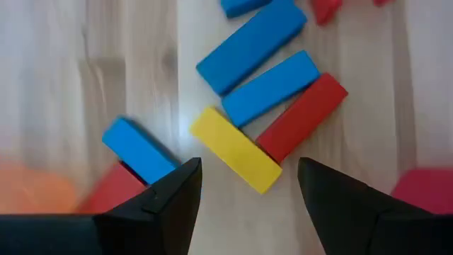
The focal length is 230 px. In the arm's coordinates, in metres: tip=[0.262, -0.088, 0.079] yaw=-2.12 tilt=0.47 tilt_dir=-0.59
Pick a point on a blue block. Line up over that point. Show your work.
Blue block: pixel (271, 86)
Where the gripper would land: (241, 165)
Gap right in the picture ≈ 0.023 m
Gap up in the picture ≈ 0.058 m
Picture right, in the arm's axes = (cos(yaw), sin(yaw)) = (cos(-2.12), sin(-2.12)) = (-0.522, -0.853)
Picture up, in the arm's axes = (-sin(yaw), cos(yaw)) = (0.853, -0.522)
Move = gap right · picture right + gap up · picture up = 0.023 · (-0.522, -0.853) + 0.058 · (0.853, -0.522) = (0.037, -0.050) m
Goal = tip + move = (0.262, -0.088) + (0.037, -0.050) = (0.299, -0.138) m
Distance to move = √(0.037² + (-0.050)²) = 0.062 m
Lined up to begin with (within 0.02 m)? 0.062 ≥ 0.02, so no
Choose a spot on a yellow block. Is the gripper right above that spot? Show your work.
Yellow block: pixel (236, 149)
Where the gripper would land: (241, 165)
Gap right in the picture ≈ -0.004 m
Gap up in the picture ≈ 0.012 m
Picture right, in the arm's axes = (cos(yaw), sin(yaw)) = (cos(-2.12), sin(-2.12)) = (-0.522, -0.853)
Picture up, in the arm's axes = (-sin(yaw), cos(yaw)) = (0.853, -0.522)
Move = gap right · picture right + gap up · picture up = -0.004 · (-0.522, -0.853) + 0.012 · (0.853, -0.522) = (0.012, -0.003) m
Goal = tip + move = (0.262, -0.088) + (0.012, -0.003) = (0.274, -0.091) m
Distance to move = √(0.012² + (-0.003)²) = 0.012 m
Lined up (within 0.02 m)? 0.012 < 0.02, so yes
